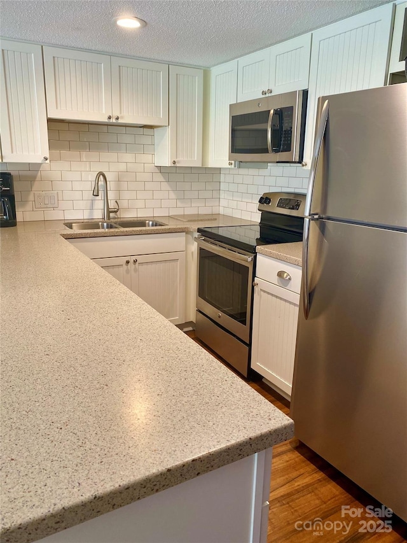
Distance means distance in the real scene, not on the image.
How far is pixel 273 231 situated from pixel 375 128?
58.0 inches

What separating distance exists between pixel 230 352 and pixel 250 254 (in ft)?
2.50

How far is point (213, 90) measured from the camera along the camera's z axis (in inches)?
127

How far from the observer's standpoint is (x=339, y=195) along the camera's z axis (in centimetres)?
161

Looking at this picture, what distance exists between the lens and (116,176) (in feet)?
10.9

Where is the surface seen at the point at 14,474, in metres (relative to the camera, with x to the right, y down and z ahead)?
(-0.28, 0.30, 0.60)

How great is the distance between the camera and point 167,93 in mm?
3115

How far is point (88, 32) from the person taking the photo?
243 centimetres

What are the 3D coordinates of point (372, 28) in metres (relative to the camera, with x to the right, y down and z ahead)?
(0.81, -1.16, 1.94)

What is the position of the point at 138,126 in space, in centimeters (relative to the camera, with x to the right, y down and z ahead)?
(-53, -118, 332)

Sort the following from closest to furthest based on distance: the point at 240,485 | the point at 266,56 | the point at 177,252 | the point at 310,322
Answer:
the point at 240,485 < the point at 310,322 < the point at 266,56 < the point at 177,252

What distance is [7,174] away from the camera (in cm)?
268

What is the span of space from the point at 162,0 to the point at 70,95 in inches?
43.7

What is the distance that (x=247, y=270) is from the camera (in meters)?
2.51

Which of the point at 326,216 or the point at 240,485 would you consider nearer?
the point at 240,485

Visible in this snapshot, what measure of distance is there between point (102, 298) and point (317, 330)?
0.97 metres

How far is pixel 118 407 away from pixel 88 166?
9.19 feet

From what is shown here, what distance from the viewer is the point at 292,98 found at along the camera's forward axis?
241 centimetres

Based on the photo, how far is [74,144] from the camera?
3143 mm

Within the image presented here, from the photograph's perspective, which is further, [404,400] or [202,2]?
[202,2]

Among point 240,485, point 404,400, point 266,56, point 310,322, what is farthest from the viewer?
point 266,56

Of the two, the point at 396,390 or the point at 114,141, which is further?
the point at 114,141

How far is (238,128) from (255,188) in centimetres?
56
